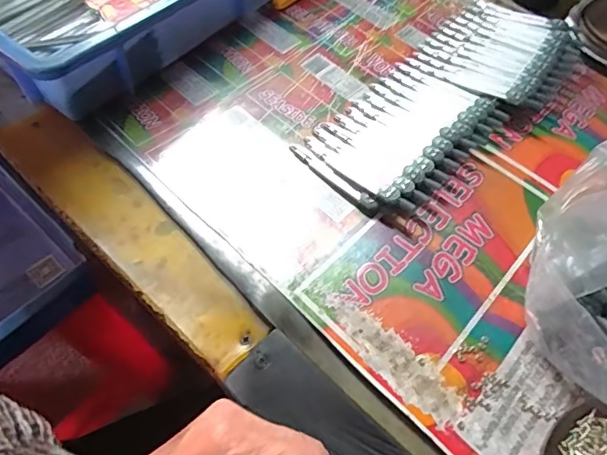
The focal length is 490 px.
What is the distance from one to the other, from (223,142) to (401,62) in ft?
0.70

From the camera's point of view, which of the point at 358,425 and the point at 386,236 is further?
the point at 386,236

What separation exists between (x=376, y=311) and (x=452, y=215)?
0.11 meters

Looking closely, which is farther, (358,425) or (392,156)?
(392,156)

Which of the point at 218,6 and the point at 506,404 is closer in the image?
the point at 506,404

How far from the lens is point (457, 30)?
520mm

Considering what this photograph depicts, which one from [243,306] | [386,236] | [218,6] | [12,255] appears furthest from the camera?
[12,255]

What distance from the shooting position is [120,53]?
1.293 feet

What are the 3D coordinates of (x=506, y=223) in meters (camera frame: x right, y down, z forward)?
(0.166, -0.004, 0.397)

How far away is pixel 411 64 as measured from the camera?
1.591ft

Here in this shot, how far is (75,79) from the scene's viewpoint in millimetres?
380

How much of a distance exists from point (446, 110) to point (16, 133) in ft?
1.27

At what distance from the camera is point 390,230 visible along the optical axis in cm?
39.4

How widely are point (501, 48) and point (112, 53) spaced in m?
0.38

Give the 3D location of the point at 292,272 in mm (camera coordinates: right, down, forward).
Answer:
(-7, 31, 362)

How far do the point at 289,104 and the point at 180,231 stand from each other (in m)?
0.16

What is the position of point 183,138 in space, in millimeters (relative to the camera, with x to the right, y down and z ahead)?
(-104, -79, 426)

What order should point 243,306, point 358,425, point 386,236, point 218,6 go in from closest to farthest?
point 358,425 < point 243,306 < point 386,236 < point 218,6

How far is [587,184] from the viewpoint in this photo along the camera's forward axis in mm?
373

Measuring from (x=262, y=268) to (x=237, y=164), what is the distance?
0.10m

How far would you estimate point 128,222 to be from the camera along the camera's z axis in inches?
15.08

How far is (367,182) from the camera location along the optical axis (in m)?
0.40

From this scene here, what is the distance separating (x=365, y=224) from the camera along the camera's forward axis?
396mm
